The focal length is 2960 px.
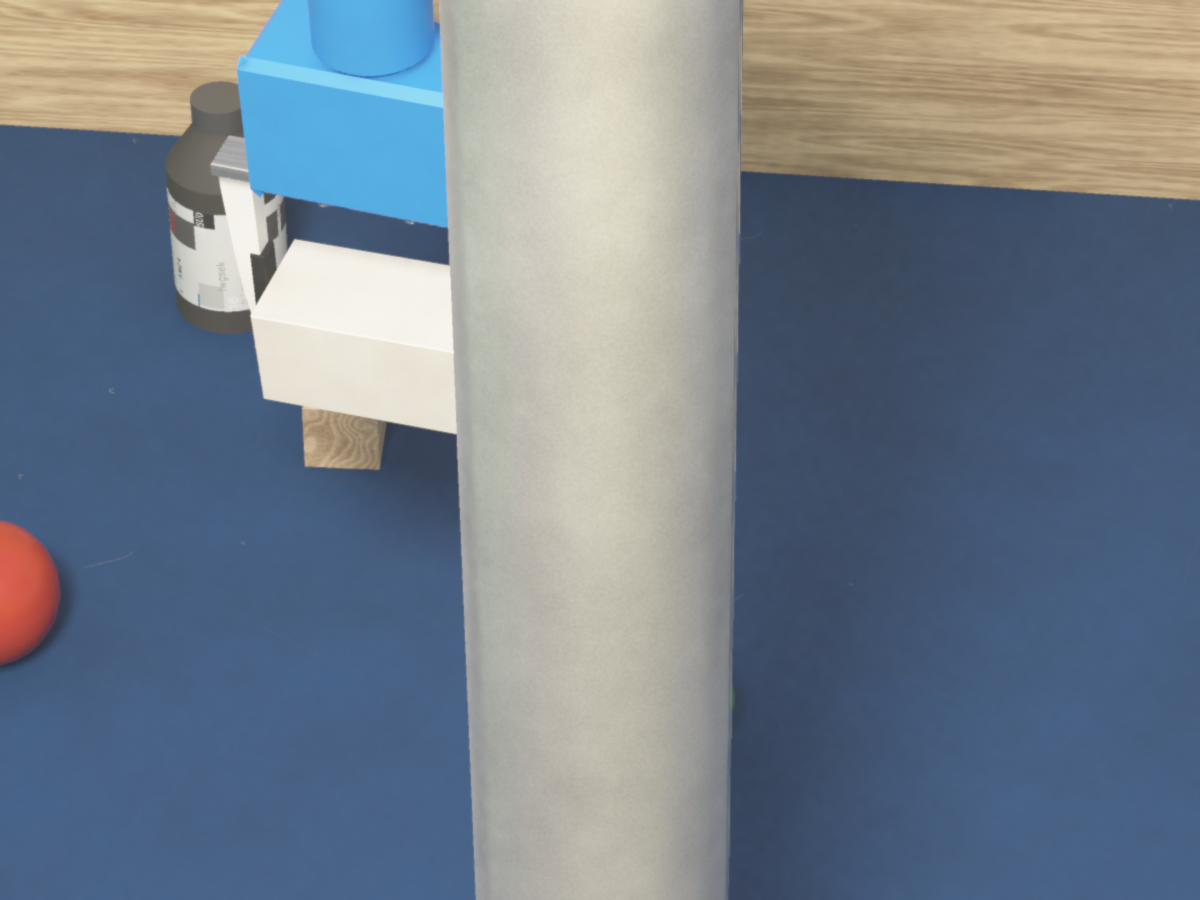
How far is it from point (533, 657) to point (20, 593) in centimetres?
61.0

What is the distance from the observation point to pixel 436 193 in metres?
1.068

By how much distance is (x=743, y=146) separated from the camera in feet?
5.525

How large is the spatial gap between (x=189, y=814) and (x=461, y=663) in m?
0.152

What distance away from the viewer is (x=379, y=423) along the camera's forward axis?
1.474 meters

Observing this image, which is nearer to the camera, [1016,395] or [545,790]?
[545,790]

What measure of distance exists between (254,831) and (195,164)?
0.382 m

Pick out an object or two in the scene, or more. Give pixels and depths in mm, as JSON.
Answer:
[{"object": "block", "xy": [359, 335], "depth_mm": 1129}]

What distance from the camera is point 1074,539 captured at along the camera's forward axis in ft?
4.791

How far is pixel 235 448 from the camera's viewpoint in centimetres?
149.7

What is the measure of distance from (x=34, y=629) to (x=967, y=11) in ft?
2.037

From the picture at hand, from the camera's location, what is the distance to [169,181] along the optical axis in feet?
5.002

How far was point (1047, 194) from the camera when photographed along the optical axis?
1.685 metres

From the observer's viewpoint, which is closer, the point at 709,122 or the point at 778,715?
the point at 709,122

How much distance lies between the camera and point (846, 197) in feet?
5.504

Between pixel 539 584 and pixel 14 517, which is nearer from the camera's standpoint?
pixel 539 584

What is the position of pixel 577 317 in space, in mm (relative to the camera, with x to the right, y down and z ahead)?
(-5, -32, 719)

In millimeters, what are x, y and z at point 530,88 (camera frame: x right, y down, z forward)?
(-16, -85, 691)
